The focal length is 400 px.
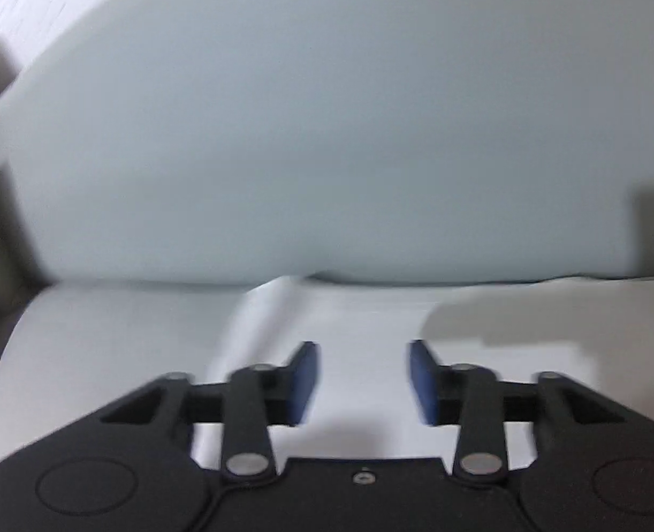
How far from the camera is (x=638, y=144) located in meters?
0.21

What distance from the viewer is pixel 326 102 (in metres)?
0.27

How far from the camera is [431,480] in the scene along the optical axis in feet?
0.19

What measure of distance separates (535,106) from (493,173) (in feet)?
0.18

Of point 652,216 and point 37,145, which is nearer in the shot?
point 652,216

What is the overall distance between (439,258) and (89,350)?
0.29 m

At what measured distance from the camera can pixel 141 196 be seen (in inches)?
15.14

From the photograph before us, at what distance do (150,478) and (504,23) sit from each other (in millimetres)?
274

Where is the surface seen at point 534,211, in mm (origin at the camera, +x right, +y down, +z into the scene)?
(140, -37, 246)

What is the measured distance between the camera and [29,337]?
0.34 meters

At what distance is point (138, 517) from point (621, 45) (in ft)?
1.00

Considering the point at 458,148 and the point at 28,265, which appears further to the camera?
the point at 28,265

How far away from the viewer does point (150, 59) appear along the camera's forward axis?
11.70 inches

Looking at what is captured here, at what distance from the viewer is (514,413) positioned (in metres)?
0.09

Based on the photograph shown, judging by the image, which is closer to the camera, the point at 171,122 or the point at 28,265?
the point at 171,122

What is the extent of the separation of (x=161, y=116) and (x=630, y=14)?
377mm

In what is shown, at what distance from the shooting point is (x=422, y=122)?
0.26 metres

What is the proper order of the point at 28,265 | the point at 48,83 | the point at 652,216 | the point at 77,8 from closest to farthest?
the point at 652,216, the point at 77,8, the point at 48,83, the point at 28,265

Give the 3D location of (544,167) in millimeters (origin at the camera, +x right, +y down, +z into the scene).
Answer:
(146, -67, 239)

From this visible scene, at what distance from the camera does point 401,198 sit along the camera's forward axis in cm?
27.8

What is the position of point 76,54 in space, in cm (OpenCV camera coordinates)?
(-27.1, -21.7, 32.1)

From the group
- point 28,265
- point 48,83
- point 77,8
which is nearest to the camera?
point 77,8

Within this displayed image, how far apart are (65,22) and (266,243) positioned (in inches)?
13.31
